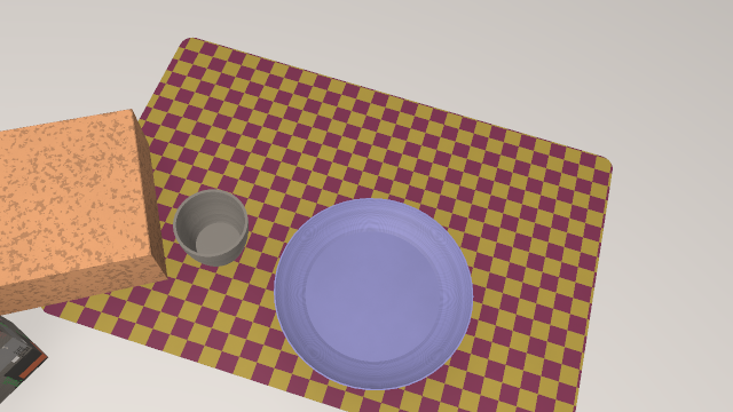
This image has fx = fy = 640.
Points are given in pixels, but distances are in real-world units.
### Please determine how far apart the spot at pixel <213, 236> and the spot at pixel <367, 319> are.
roughly 145 mm

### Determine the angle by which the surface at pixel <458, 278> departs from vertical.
roughly 57°

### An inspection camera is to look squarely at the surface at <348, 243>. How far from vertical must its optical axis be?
roughly 0°

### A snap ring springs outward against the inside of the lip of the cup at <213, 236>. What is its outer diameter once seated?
roughly 52 mm

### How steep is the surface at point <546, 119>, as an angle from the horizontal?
roughly 0°

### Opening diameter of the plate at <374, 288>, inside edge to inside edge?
roughly 157 mm

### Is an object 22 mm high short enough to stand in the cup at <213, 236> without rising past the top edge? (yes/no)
yes

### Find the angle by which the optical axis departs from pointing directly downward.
roughly 25°

